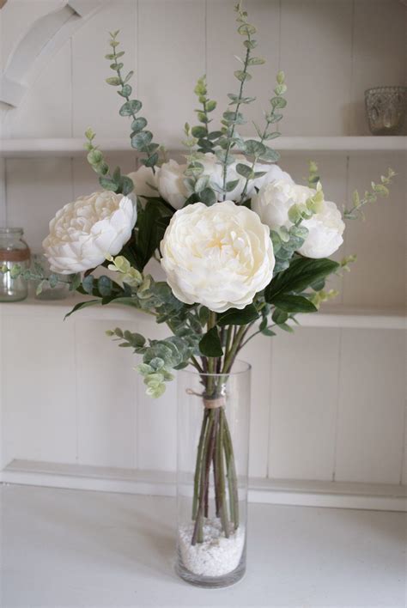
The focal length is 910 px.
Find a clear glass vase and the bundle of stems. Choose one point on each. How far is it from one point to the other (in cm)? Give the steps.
Clear glass vase: pixel (212, 475), depth ≈ 132.0 cm
Bundle of stems: pixel (215, 464), depth ≈ 130.5 cm
Difference across the image ≈ 1.9 cm
Depth difference = 132.0 - 130.5 = 1.5 cm
Distance = √(difference across the image² + depth difference²) = √(1.9² + 1.5²) = 2.4 cm
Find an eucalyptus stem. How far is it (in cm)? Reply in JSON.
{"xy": [234, 119], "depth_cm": 116.9}
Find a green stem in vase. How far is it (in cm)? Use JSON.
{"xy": [221, 473], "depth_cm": 130.4}
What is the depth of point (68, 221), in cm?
122.0
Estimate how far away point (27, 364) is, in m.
1.632
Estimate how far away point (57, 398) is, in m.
1.630
